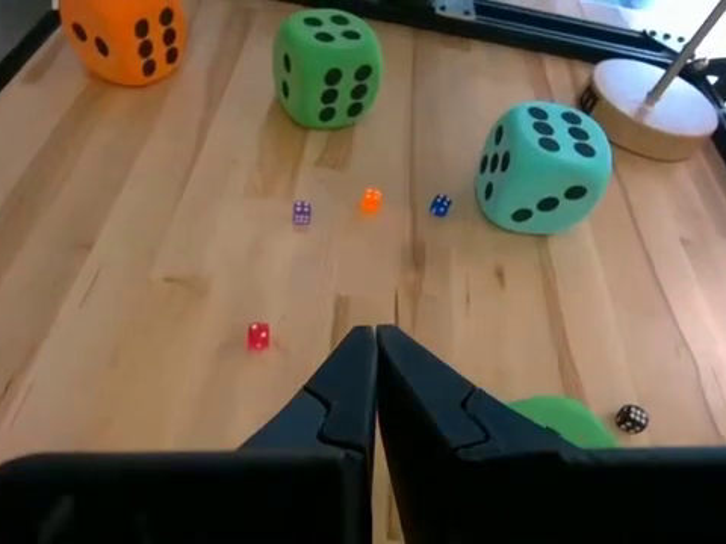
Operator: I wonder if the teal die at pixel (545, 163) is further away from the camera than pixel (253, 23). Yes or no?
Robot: no
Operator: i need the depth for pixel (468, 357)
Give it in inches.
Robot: About 13.7 in.
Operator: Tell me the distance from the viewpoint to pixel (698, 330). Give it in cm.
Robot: About 40.1 cm.
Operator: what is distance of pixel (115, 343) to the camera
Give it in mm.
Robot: Roughly 304 mm from the viewpoint.
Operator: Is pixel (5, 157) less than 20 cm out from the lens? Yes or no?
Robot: no
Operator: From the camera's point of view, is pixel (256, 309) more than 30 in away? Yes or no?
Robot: no
